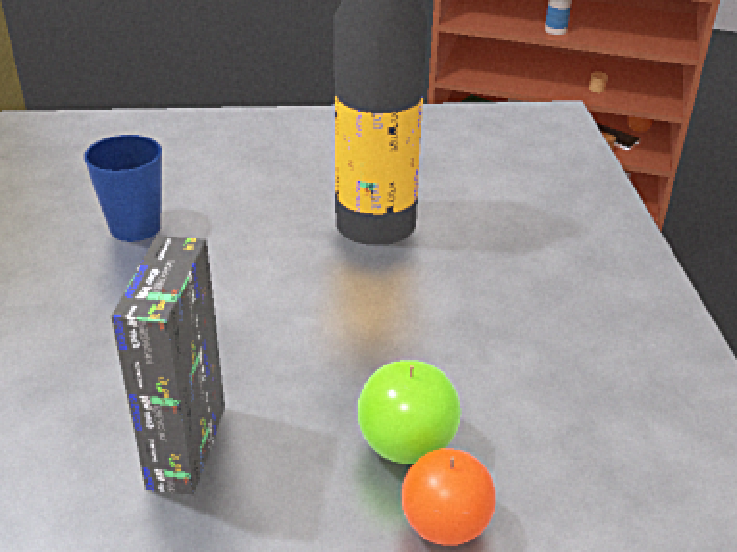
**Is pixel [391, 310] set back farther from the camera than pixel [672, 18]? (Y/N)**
N

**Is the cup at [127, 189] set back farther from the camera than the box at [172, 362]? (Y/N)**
Y

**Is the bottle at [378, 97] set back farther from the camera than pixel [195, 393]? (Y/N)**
Y

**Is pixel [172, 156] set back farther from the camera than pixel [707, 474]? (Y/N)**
Y

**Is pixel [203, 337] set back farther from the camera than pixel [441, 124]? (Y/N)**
N

